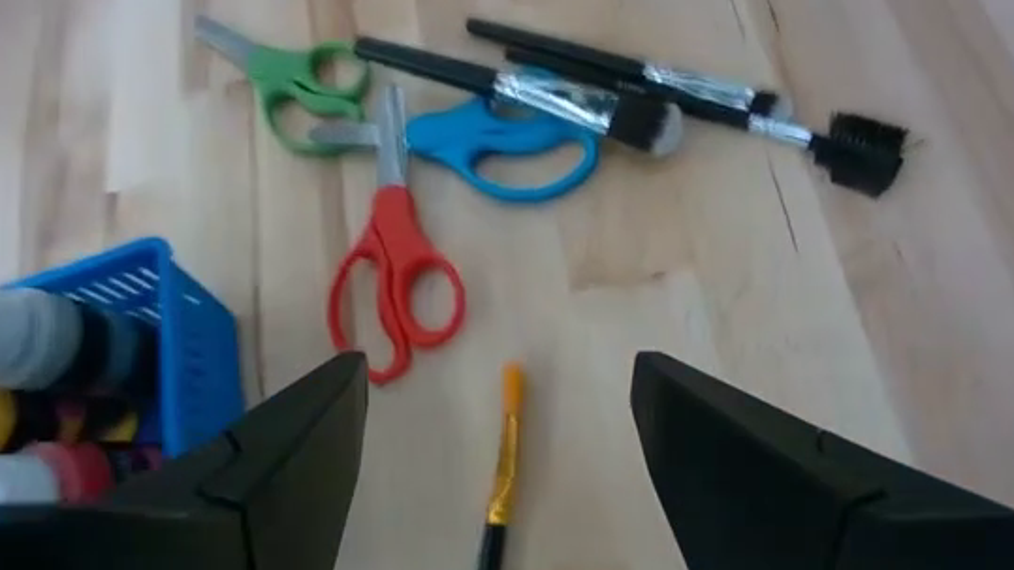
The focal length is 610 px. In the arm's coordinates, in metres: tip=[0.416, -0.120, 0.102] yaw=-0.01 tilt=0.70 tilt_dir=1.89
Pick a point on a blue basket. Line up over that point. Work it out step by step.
Blue basket: at (128, 281)
Where the gripper would land: (566, 418)
Offset right in the image ≈ -0.157 m
Offset up in the image ≈ 0.050 m
Image right, in the arm's axes = (cos(yaw), sin(yaw)) = (cos(-0.01), sin(-0.01)) = (1.000, -0.010)
Image up, in the arm's axes = (-sin(yaw), cos(yaw)) = (0.010, 1.000)
Move = offset right × image right + offset up × image up = -0.157 × (1.000, -0.010) + 0.050 × (0.010, 1.000) = (-0.157, 0.052) m
Goal = tip + move = (0.416, -0.120) + (-0.157, 0.052) = (0.259, -0.068) m
Distance to move = √((-0.157)² + 0.052²) = 0.165 m
Lined up before the move (within 0.02 m)? 0.165 ≥ 0.02, so no
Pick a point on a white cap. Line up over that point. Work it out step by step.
White cap: at (6, 478)
Where the gripper would land: (566, 418)
Offset right in the image ≈ -0.143 m
Offset up in the image ≈ -0.019 m
Image right, in the arm's axes = (cos(yaw), sin(yaw)) = (cos(-0.01), sin(-0.01)) = (1.000, -0.010)
Image up, in the arm's axes = (-sin(yaw), cos(yaw)) = (0.010, 1.000)
Move = offset right × image right + offset up × image up = -0.143 × (1.000, -0.010) + (-0.019) × (0.010, 1.000) = (-0.143, -0.018) m
Goal = tip + move = (0.416, -0.120) + (-0.143, -0.018) = (0.273, -0.138) m
Distance to move = √((-0.143)² + (-0.018)²) = 0.144 m
Lined up before the move (within 0.02 m)? 0.144 ≥ 0.02, so no
